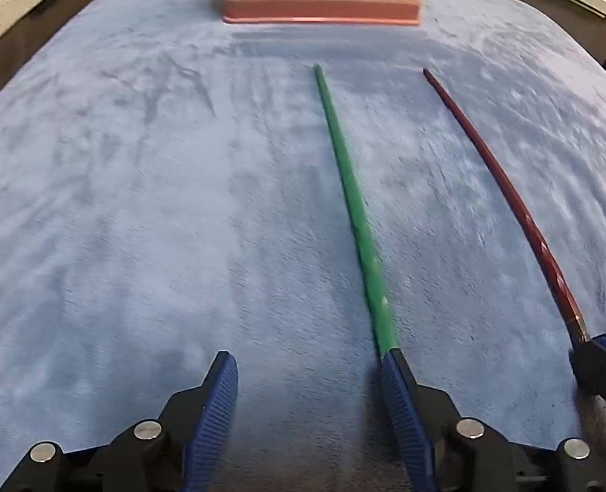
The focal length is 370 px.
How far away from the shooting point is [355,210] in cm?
16.7

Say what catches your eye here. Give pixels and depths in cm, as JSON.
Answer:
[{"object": "blue plush cloth", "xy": [94, 229], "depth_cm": 15.9}, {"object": "green chopstick", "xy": [355, 212], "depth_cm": 16.7}, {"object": "dark red chopstick", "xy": [500, 182], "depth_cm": 18.8}]

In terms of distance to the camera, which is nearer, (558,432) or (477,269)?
(558,432)

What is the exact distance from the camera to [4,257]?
0.147 m

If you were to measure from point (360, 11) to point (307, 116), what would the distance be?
0.162m

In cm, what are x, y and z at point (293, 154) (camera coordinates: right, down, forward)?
(-0.5, -4.7, 19.0)

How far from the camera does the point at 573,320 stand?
14.3cm

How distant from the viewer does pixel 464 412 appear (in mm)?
122

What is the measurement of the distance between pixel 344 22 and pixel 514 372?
0.300 meters

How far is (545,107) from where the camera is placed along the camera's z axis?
241 mm

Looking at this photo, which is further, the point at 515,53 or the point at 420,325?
the point at 515,53

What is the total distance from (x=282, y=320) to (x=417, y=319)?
0.175 feet

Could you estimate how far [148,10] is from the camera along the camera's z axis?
310mm

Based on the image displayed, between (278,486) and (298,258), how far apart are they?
0.091m

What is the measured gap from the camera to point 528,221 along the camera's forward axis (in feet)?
0.570

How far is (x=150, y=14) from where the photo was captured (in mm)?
301

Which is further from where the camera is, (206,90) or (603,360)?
(206,90)

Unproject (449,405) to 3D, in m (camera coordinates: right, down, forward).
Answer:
(0.039, 0.042, 0.087)
